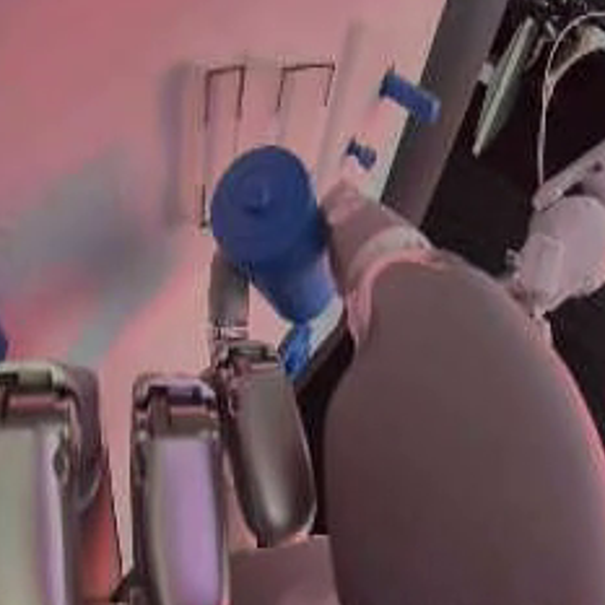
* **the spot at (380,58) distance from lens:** 21.6 centimeters
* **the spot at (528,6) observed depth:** 57.0 centimeters
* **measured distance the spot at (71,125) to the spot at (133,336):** 8.6 centimeters
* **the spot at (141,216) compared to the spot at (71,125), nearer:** the spot at (71,125)
